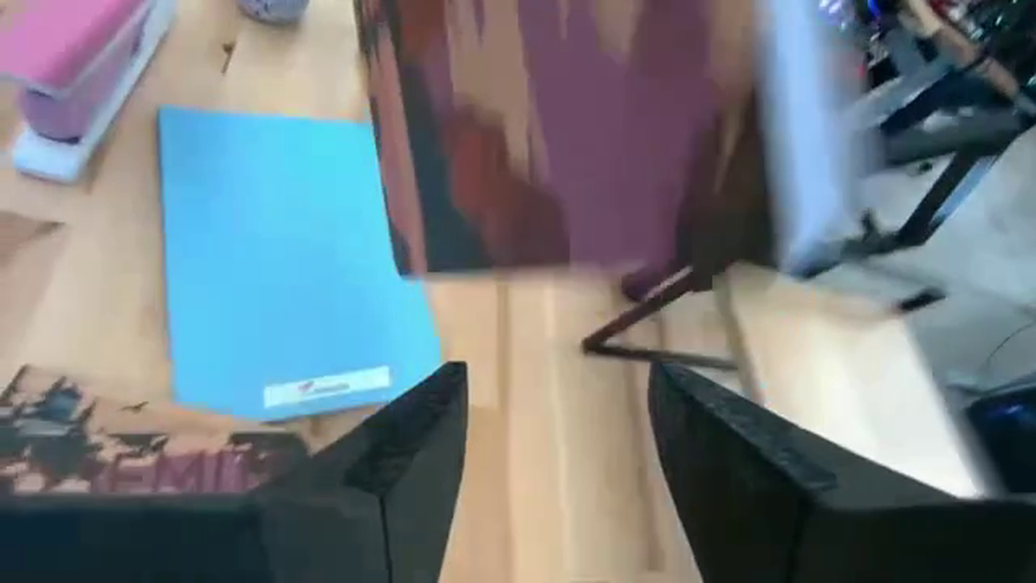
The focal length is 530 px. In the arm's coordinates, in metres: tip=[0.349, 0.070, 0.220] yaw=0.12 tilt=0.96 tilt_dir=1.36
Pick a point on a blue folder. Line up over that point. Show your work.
Blue folder: at (303, 339)
Where the gripper would land: (359, 514)
Offset right in the image ≈ -0.049 m
Offset up in the image ≈ 0.097 m
Image right, in the arm's axes = (cos(yaw), sin(yaw)) = (cos(0.12), sin(0.12)) = (0.993, 0.120)
Image up, in the arm's axes = (-sin(yaw), cos(yaw)) = (-0.120, 0.993)
Move = offset right × image right + offset up × image up = -0.049 × (0.993, 0.120) + 0.097 × (-0.120, 0.993) = (-0.060, 0.090) m
Target = tip + move = (0.349, 0.070) + (-0.060, 0.090) = (0.289, 0.160) m
Distance to move = √((-0.060)² + 0.090²) = 0.108 m
Lined up before the move (within 0.02 m)? 0.108 ≥ 0.02, so no
